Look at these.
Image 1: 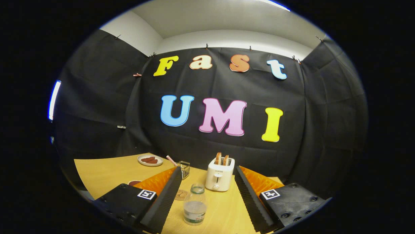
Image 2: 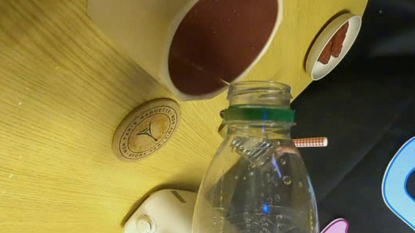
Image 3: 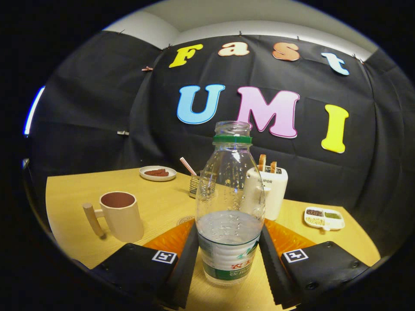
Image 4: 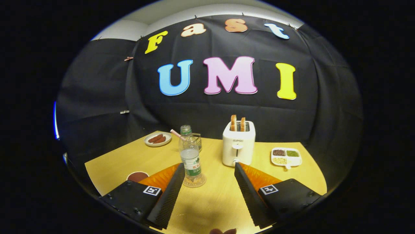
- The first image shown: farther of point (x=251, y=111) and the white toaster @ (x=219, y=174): point (x=251, y=111)
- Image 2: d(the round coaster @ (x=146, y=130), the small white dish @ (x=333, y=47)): 475 mm
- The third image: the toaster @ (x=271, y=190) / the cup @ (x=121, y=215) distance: 364 mm
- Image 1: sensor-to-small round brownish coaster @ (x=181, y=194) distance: 345 mm
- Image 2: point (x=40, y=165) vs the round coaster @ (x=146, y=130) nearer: point (x=40, y=165)
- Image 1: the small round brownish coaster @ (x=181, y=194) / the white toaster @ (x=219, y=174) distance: 207 mm
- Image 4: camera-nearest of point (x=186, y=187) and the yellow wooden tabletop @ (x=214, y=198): the yellow wooden tabletop @ (x=214, y=198)
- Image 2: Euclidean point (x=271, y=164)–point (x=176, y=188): 385 mm
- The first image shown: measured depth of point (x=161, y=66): 1135 mm
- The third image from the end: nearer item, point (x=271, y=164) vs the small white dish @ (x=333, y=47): point (x=271, y=164)
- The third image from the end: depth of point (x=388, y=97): 645 mm
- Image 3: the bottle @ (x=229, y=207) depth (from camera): 95 mm
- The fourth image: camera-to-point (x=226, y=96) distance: 651 mm
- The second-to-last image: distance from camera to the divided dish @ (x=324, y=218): 304 mm
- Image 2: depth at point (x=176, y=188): 451 mm
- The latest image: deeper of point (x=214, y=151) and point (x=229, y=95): point (x=229, y=95)
